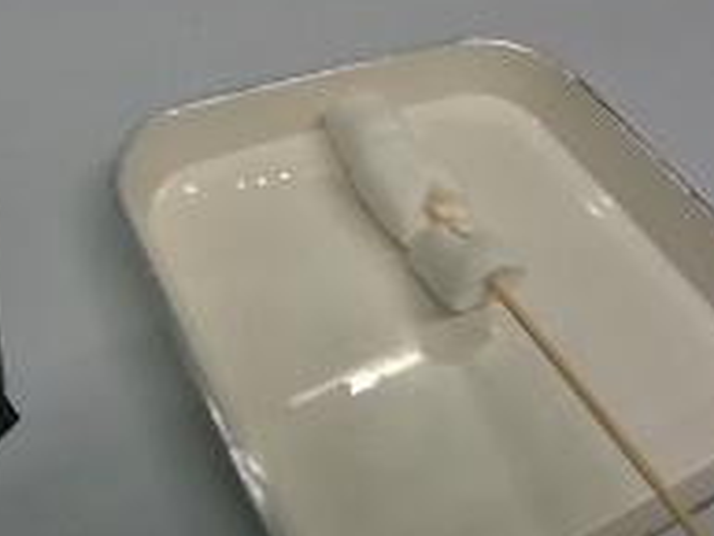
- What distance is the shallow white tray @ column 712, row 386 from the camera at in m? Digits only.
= 0.21
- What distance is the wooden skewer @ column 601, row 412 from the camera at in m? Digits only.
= 0.19
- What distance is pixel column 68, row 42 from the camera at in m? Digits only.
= 0.26
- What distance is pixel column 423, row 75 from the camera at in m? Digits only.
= 0.26
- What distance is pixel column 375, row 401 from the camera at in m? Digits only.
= 0.20
